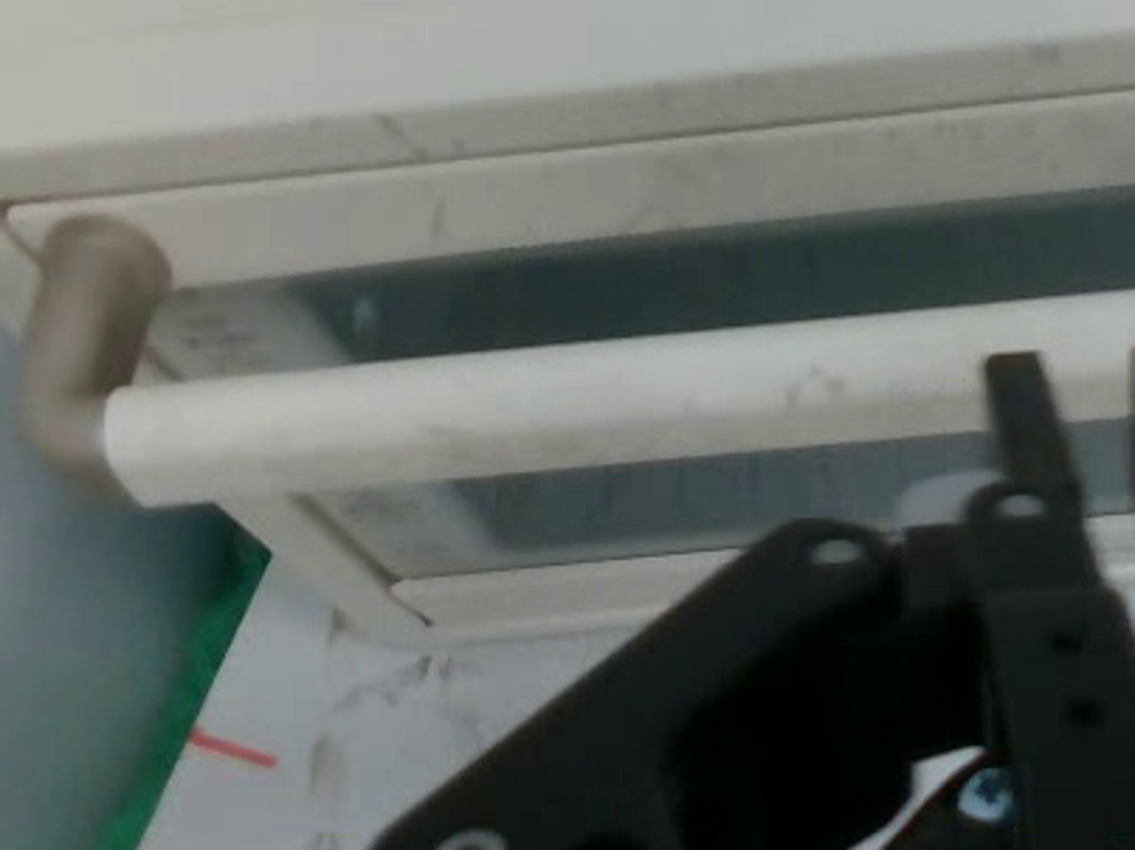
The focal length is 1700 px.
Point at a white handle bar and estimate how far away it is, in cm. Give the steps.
Pixel: (561, 415)
Edge pixels: (901, 314), (913, 437)
Span in pixels = √((913 − 901)² + (437 − 314)²) = 124 px
Actual span ≈ 2.1 cm
Distance = focal length × actual span / span in pixels = 1700 × 2.1 / 124 = 28.8 cm
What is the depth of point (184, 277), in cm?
32.6
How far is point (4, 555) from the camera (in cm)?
56.2
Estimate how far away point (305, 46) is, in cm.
29.7
